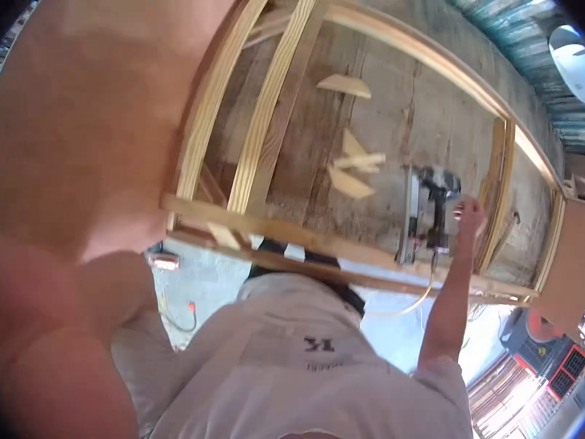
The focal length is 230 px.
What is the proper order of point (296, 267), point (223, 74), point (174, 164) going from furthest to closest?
1. point (296, 267)
2. point (174, 164)
3. point (223, 74)

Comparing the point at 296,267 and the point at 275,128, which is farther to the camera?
the point at 296,267

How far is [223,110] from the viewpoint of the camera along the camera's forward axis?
0.531m

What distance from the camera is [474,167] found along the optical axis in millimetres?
606

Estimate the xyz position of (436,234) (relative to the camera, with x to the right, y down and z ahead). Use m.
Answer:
(0.387, 0.037, 0.514)

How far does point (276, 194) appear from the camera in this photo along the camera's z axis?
0.580 metres

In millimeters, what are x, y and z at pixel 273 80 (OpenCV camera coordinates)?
(-42, -309, 428)

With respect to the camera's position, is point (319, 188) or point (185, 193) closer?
point (185, 193)

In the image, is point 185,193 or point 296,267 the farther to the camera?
point 296,267

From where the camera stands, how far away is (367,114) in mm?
550

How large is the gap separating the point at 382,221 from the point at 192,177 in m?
0.512

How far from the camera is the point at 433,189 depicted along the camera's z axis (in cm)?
53.9

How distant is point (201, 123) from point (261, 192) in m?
0.209

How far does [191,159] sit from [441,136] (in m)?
0.729

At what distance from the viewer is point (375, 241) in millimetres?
619

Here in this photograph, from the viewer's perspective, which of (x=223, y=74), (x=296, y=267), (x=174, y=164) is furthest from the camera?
(x=296, y=267)

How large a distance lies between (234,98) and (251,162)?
0.227m

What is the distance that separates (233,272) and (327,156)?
115.6 cm

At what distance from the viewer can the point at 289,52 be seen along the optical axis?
16.41 inches

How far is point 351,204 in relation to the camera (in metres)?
0.597

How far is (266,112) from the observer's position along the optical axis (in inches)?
17.44

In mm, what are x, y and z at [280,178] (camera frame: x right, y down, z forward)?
(-30, -105, 574)

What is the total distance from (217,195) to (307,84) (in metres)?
0.383
